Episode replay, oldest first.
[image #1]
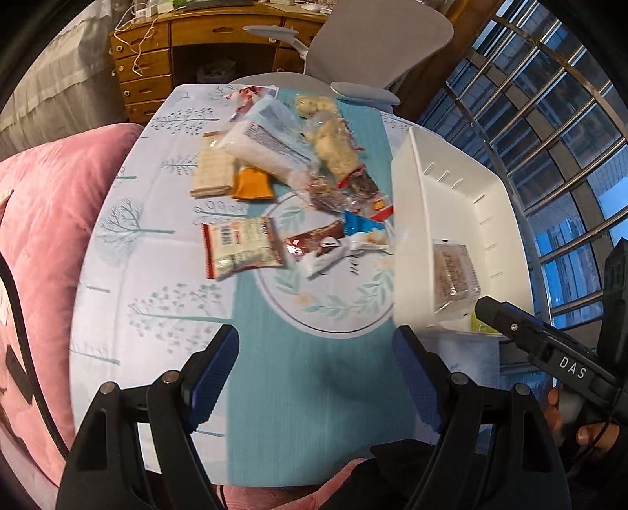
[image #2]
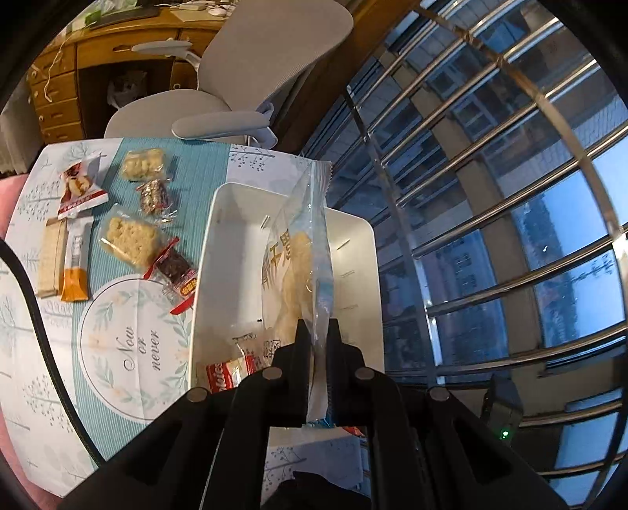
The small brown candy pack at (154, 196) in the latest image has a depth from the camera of 0.29 meters.
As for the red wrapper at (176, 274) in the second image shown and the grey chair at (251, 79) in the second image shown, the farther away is the grey chair.
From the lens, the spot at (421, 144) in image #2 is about 0.44 meters away.
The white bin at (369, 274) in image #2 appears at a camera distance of 0.37 meters.
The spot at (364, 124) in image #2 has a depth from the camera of 0.56 meters.
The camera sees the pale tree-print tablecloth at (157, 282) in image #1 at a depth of 0.24 meters.
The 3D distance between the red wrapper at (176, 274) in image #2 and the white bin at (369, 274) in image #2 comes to 0.28 meters.
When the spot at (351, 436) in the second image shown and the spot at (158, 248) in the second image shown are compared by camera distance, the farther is the spot at (351, 436) in the second image shown.
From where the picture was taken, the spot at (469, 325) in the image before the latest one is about 0.32 meters away.
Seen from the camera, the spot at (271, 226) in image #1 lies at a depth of 0.30 meters.
